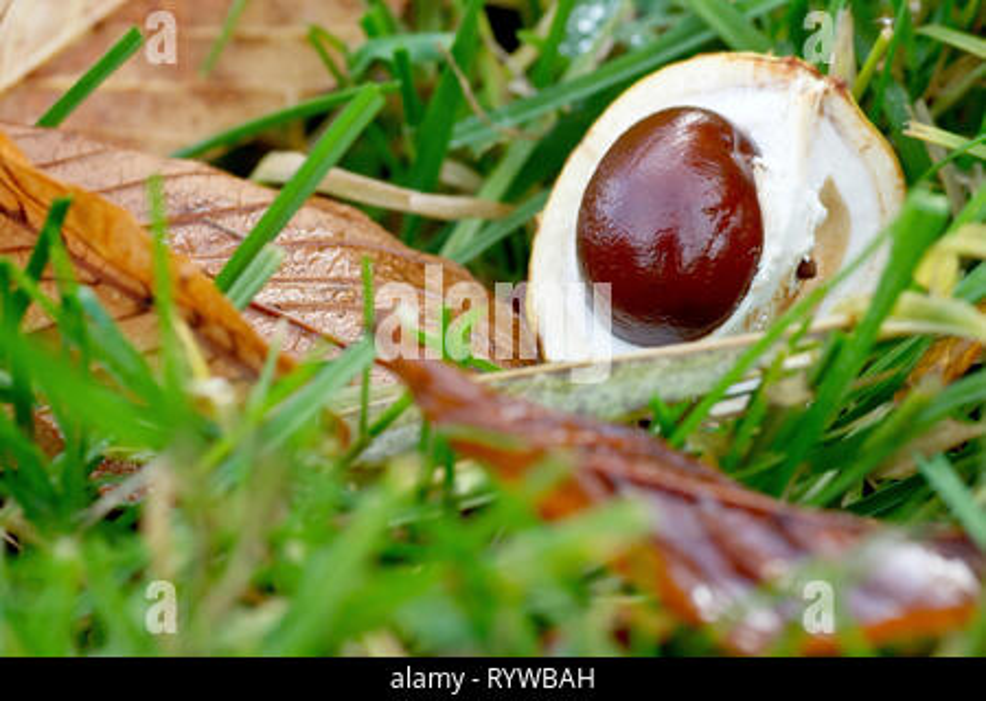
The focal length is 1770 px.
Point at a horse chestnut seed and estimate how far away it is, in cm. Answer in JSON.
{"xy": [673, 226], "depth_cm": 23.3}
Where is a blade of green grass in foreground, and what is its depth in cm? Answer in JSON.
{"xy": [864, 336], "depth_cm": 19.6}
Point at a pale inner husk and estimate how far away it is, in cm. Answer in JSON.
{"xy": [783, 182], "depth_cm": 24.2}
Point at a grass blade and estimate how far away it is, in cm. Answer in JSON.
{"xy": [93, 79], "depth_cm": 24.9}
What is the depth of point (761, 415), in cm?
20.0
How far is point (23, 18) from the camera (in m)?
0.298
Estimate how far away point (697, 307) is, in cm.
23.6
